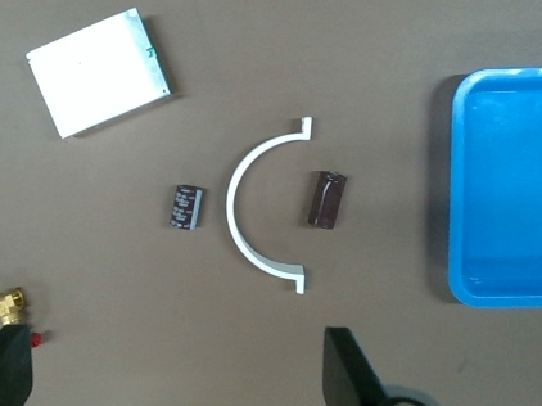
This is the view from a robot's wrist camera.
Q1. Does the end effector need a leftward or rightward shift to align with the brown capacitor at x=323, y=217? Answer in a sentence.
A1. Compared with the jaws, the brown capacitor at x=323, y=217 is off to the right.

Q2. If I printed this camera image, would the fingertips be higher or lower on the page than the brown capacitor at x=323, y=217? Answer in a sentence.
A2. In the camera image, the fingertips appear lower than the brown capacitor at x=323, y=217.

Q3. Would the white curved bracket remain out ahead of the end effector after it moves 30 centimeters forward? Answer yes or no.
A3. Yes.

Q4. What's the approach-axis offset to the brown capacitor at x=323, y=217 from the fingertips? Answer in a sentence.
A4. In the pointing direction, the distance still to close between the jaws and the brown capacitor at x=323, y=217 is 38.9 centimeters.

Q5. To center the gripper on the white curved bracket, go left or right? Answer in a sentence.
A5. To reach the white curved bracket, the hand has to go right.

